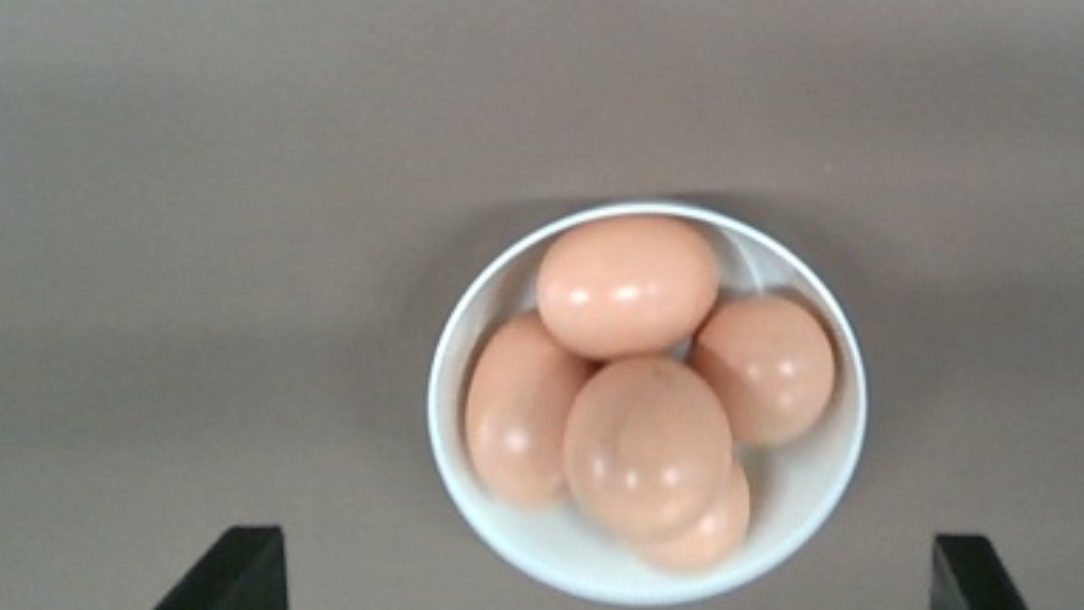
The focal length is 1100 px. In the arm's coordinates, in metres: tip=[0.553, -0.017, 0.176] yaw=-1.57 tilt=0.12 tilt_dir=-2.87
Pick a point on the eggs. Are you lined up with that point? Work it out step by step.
Eggs: at (645, 435)
Where the gripper would land: (628, 277)
Error right in the image ≈ 0.003 m
Error up in the image ≈ -0.029 m
Image right, in the arm's axes = (cos(yaw), sin(yaw)) = (cos(-1.57), sin(-1.57)) = (0.001, -1.000)
Image up, in the arm's axes = (-sin(yaw), cos(yaw)) = (1.000, 0.001)
Move = error right × image right + error up × image up = 0.003 × (0.001, -1.000) + (-0.029) × (1.000, 0.001) = (-0.029, -0.003) m
Goal = tip + move = (0.553, -0.017) + (-0.029, -0.003) = (0.524, -0.020) m
Distance to move = √((-0.029)² + (-0.003)²) = 0.029 m
Lined up (within 0.02 m)? 0.029 ≥ 0.02, so no
